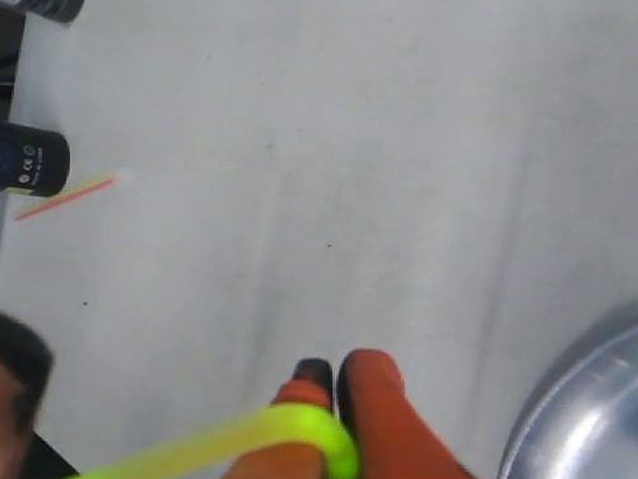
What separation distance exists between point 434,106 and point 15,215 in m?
0.473

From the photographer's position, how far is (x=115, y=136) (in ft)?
1.713

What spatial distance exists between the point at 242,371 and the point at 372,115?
0.185 metres

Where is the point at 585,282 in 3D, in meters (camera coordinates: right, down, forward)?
(0.117, 0.019, 0.274)

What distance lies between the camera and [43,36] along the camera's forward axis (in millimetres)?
612

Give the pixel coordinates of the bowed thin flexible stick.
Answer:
[185,457]

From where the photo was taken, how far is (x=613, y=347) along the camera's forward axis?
0.837 ft

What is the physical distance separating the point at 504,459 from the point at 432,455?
0.230 metres

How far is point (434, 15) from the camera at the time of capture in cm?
33.0

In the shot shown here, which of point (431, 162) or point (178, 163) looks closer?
point (431, 162)

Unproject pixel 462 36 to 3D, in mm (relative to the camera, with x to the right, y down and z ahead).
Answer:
(73, -104, 319)

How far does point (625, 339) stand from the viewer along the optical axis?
0.826 ft

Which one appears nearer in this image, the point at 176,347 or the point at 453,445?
the point at 453,445

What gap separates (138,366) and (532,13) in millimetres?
367

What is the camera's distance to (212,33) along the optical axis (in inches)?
17.69

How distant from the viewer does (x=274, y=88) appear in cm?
40.6

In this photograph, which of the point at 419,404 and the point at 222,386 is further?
the point at 222,386

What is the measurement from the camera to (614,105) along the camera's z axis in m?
0.270
